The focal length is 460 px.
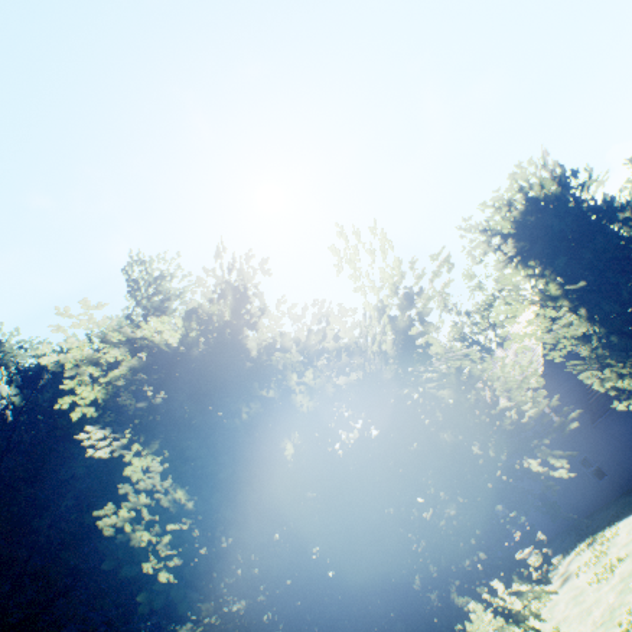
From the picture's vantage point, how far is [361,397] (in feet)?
14.3

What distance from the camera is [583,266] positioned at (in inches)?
314

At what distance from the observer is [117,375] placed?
5064 mm

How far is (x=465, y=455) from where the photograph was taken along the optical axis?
4.18 meters

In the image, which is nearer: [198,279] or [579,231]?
[198,279]

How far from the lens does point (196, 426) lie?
5201mm

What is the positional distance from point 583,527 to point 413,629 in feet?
81.1

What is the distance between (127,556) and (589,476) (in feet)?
90.5

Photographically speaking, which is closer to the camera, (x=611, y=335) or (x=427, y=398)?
(x=427, y=398)

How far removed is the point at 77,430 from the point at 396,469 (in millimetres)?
18314

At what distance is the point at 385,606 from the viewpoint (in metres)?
3.80

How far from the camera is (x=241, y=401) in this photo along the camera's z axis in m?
3.49

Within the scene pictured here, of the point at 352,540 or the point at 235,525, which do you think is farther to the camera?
the point at 235,525

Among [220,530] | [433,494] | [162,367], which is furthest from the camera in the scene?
[162,367]

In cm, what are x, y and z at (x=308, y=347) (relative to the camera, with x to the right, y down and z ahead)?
(-8, 39, 541)

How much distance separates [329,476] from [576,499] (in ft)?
92.9

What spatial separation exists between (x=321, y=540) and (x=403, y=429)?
1.19 m

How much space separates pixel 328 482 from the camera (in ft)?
12.7

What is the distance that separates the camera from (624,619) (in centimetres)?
948

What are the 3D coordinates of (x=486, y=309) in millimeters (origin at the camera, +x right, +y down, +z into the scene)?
(16365, -428, 43485)

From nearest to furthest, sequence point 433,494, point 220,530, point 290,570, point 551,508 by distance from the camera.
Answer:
point 551,508, point 433,494, point 290,570, point 220,530

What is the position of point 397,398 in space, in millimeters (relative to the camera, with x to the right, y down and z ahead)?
(801, 827, 4415)

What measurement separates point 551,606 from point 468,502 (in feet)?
49.4
